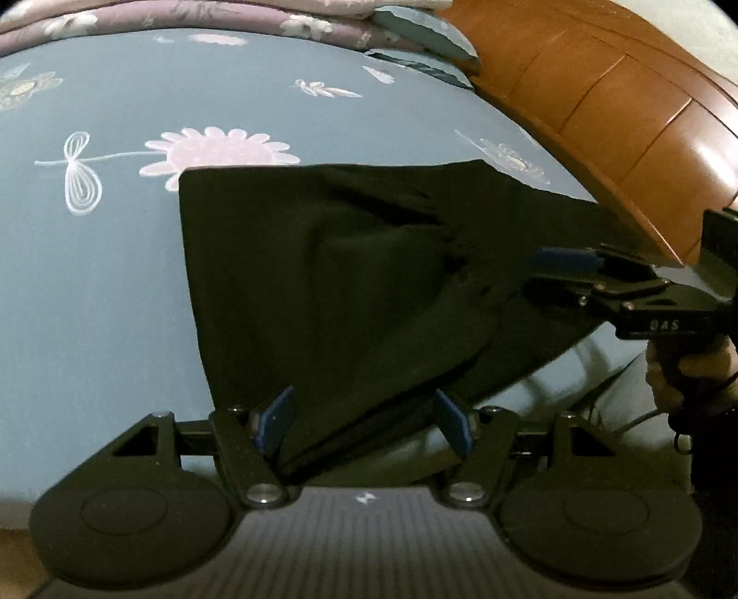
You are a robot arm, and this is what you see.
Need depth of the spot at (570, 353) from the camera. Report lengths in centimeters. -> It's about 27.6 cm away.
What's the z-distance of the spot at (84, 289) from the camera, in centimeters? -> Depth: 15.1 cm.
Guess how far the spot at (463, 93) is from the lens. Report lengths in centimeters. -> 95.5 cm.
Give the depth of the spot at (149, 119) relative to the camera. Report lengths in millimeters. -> The depth is 273 mm.
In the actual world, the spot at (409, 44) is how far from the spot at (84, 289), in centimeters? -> Roughly 124.7 cm in a straight line.
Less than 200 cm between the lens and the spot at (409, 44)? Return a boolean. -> True
